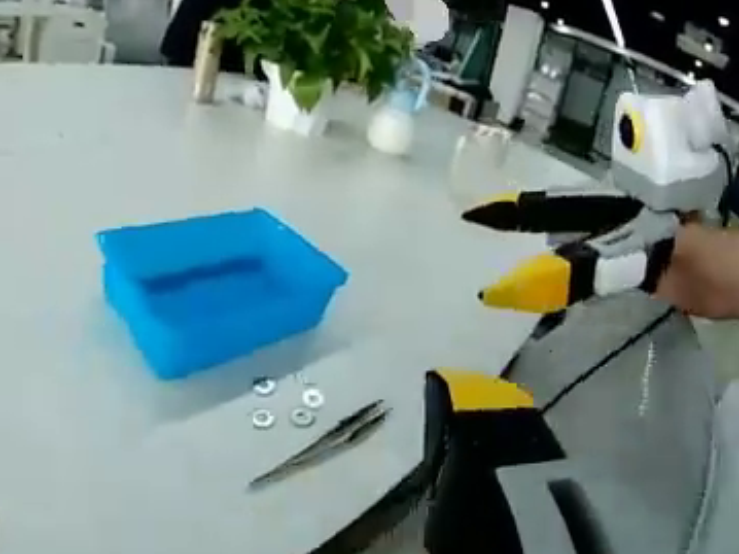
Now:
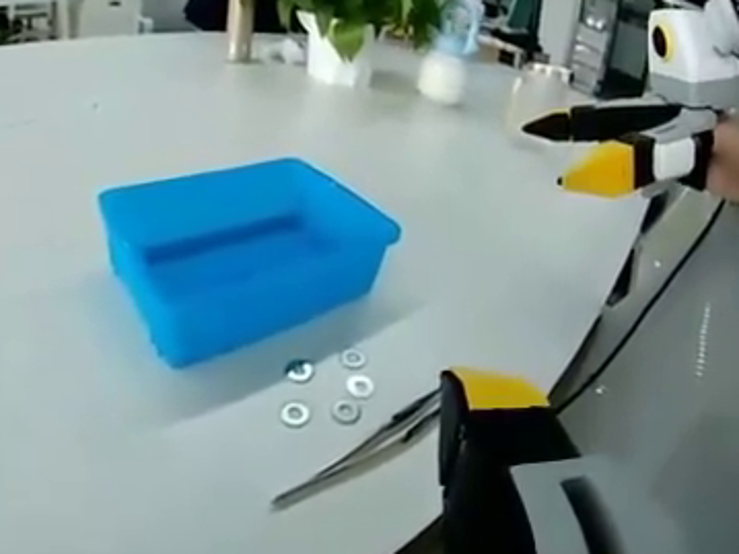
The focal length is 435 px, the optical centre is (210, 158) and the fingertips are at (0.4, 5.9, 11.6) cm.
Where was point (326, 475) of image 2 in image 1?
[288, 465]
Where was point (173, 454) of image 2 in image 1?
[161, 449]
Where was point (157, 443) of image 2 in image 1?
[146, 440]
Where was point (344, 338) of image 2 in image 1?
[299, 361]
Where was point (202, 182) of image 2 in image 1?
[186, 226]
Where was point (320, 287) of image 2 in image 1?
[280, 319]
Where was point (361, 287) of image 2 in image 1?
[313, 320]
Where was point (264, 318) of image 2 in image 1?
[237, 342]
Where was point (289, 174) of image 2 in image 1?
[256, 222]
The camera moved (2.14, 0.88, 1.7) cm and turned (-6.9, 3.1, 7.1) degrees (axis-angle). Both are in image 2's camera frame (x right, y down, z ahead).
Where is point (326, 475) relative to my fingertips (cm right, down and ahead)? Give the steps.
Match in image 1: (288, 465)
Lens distortion: too large to triangulate
Depth by eye ≈ 16.3 cm
Right of the camera ≈ 5.6 cm
Down from the camera ≈ 15.2 cm
Offset = (right, down, depth) - fingertips = (5.6, 15.2, 16.3) - (0.4, 5.9, 11.6) = (5.2, 9.3, 4.7) cm
Would the fingertips close on that exact spot? no
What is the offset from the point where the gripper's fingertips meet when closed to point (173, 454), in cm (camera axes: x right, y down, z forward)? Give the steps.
Match in image 1: (161, 449)
Lens distortion: too large to triangulate
Depth by eye ≈ 17.5 cm
Right of the camera ≈ -1.8 cm
Down from the camera ≈ 14.3 cm
Offset = (right, down, depth) - fingertips = (-1.8, 14.3, 17.5) - (0.4, 5.9, 11.6) = (-2.2, 8.4, 5.9) cm
Would the fingertips close on that exact spot? no
